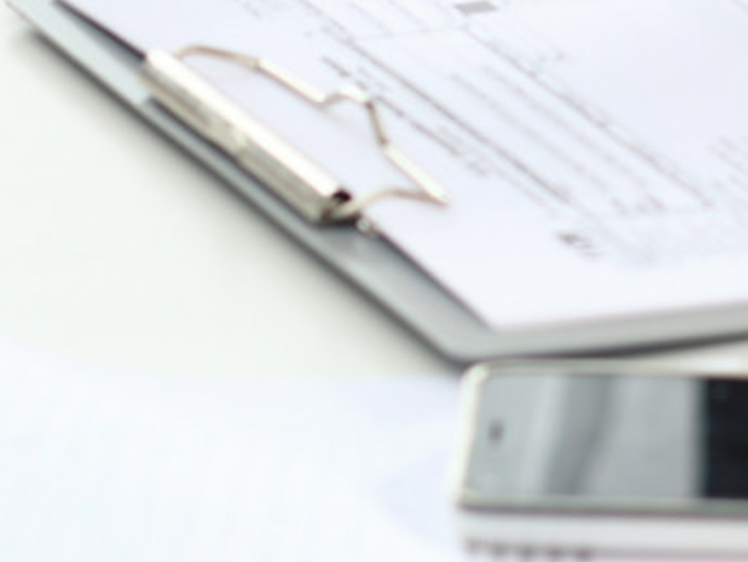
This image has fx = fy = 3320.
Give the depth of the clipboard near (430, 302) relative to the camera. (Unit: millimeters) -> 560
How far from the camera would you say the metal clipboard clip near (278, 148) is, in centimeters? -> 58.6
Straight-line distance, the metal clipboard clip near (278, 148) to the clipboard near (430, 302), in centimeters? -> 4.4
